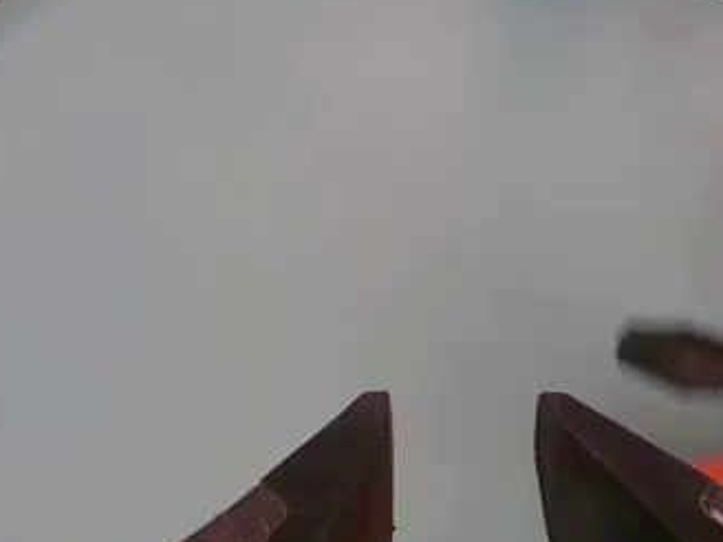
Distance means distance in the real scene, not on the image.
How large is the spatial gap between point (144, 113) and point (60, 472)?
24.5 cm

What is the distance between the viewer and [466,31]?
604mm

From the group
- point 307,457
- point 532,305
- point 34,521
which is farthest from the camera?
point 532,305

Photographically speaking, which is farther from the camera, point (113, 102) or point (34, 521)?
point (113, 102)

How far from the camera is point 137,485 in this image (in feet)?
1.104

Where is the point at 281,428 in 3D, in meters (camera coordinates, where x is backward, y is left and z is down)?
(-0.366, 0.041, 0.081)

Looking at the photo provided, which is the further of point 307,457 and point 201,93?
point 201,93

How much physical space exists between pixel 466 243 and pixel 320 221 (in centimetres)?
9.5

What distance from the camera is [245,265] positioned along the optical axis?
424 millimetres

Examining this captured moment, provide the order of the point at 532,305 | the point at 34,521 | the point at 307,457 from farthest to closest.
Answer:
the point at 532,305 > the point at 34,521 > the point at 307,457

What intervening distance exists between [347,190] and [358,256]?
0.054m

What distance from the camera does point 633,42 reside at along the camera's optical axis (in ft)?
2.092

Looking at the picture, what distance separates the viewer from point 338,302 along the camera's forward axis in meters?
0.419

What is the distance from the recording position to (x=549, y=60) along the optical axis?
23.65 inches

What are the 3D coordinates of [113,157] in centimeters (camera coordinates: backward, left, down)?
(-45.3, 15.3, -7.0)

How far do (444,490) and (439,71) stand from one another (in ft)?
1.113

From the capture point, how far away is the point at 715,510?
0.066 meters

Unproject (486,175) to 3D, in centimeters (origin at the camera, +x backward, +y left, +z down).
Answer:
(-50.6, -8.9, -6.8)

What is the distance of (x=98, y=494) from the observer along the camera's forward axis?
1.085 feet

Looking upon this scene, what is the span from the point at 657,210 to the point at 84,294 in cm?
38.9

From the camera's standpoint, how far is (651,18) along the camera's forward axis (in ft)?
2.193

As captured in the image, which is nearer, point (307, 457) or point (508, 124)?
point (307, 457)

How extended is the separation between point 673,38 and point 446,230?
35.4cm
